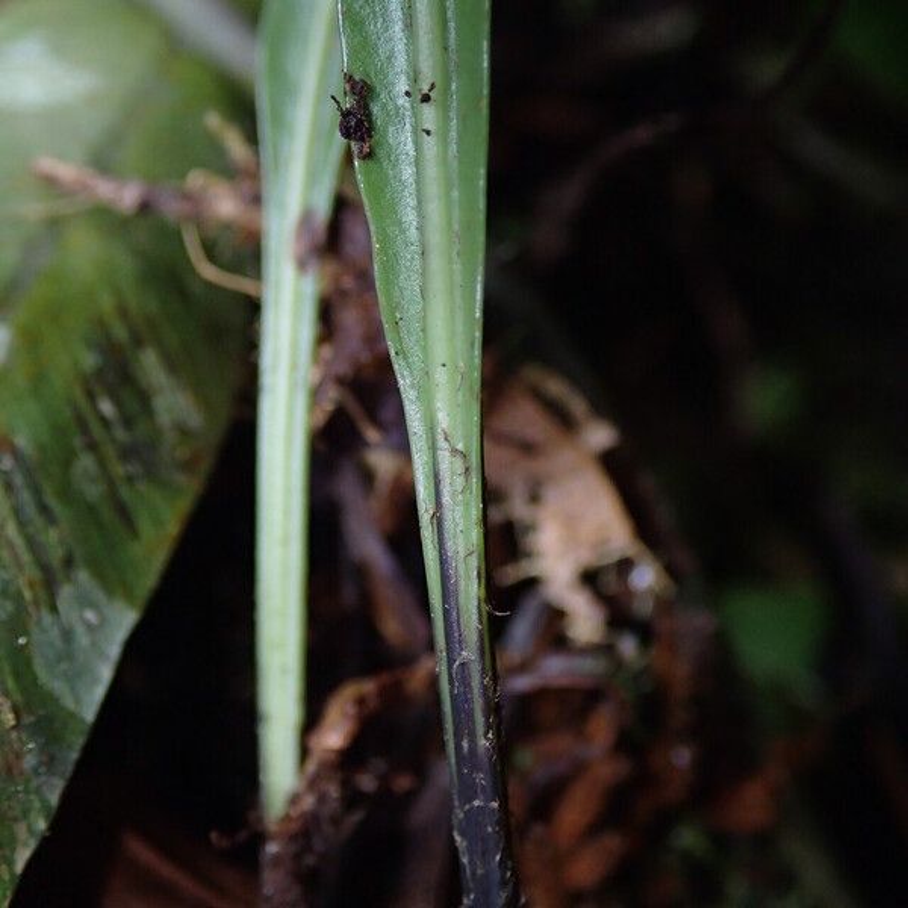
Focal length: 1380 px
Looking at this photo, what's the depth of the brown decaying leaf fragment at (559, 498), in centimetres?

15.0 centimetres

